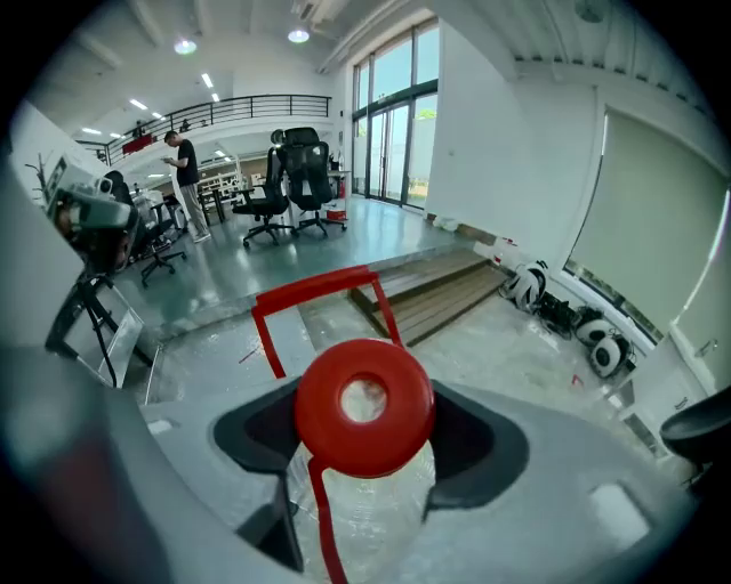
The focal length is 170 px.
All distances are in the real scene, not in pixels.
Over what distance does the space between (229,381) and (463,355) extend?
139.2 cm

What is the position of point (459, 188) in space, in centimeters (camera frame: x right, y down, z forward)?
(139.4, -164.6, 222.0)

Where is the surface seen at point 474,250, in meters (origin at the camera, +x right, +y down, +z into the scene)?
(1.525, -0.660, 2.224)

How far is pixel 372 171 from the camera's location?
164.37 inches

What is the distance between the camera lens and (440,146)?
2.163m

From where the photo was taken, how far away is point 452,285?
155.8 centimetres

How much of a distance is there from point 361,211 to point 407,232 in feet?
4.561

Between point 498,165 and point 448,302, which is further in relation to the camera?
point 498,165

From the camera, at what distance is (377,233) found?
81.90 inches

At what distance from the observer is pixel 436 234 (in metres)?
2.244

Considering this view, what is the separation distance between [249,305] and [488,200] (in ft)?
9.737

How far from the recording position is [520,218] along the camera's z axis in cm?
167.1

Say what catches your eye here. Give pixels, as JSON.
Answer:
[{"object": "cap", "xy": [363, 407]}, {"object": "tripod", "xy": [86, 284]}, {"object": "standing person", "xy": [184, 167]}]

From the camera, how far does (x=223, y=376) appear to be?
2.203 feet

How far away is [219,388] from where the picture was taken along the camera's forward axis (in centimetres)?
62.3

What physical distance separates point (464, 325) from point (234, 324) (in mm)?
1679

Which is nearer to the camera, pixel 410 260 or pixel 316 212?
pixel 410 260

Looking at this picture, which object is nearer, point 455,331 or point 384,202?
point 455,331
